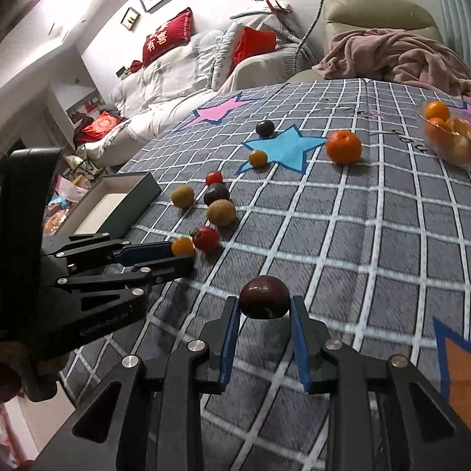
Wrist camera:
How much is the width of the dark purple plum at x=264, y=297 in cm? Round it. 3
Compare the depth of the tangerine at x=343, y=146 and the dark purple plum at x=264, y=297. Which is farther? tangerine
